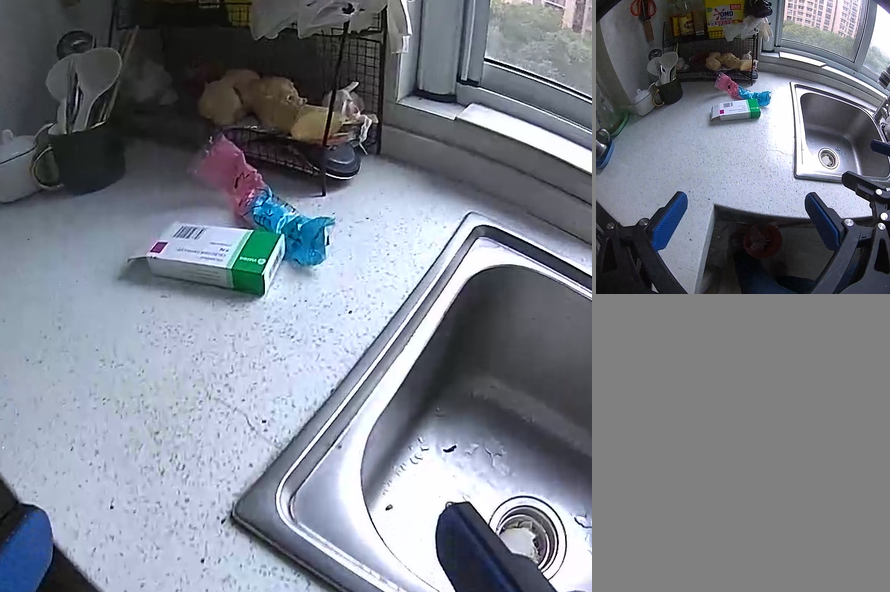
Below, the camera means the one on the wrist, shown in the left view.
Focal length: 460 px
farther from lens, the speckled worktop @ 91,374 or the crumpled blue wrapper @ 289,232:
The crumpled blue wrapper.
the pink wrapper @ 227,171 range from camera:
457 millimeters.
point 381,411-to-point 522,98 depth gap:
218 millimeters.
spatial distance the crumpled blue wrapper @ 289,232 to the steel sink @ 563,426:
423 millimeters.
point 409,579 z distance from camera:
216 millimeters.
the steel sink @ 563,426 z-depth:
500 millimeters.
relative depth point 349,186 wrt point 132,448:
241 millimeters.
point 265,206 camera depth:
433 millimeters.
